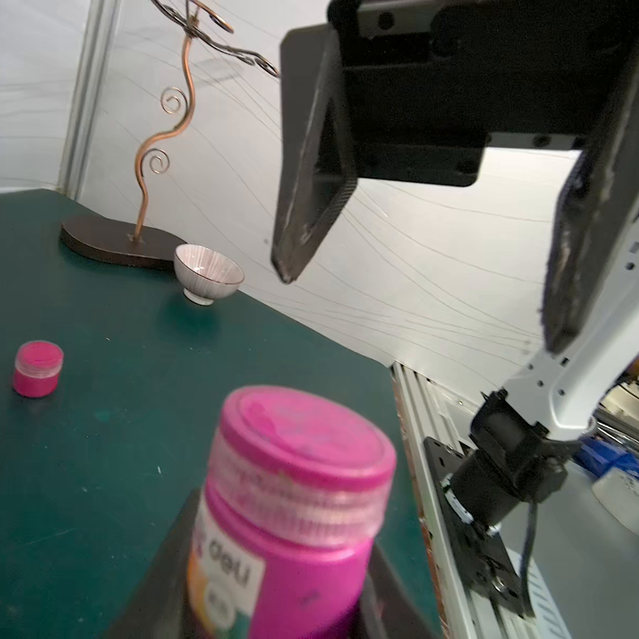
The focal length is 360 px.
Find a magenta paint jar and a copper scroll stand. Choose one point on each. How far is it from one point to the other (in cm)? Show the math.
Magenta paint jar: at (302, 462), depth ≈ 5.8 cm
Copper scroll stand: at (106, 240), depth ≈ 55.0 cm
Gap in the image plane ≈ 28.7 cm
Depth gap = 55.0 - 5.8 = 49.2 cm
Straight-line distance = sqrt(gap in the image plane^2 + depth gap^2) = sqrt(28.7^2 + 49.2^2) = 57.0 cm
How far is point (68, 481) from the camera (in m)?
0.261
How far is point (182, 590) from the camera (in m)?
0.068
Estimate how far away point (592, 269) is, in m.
0.088
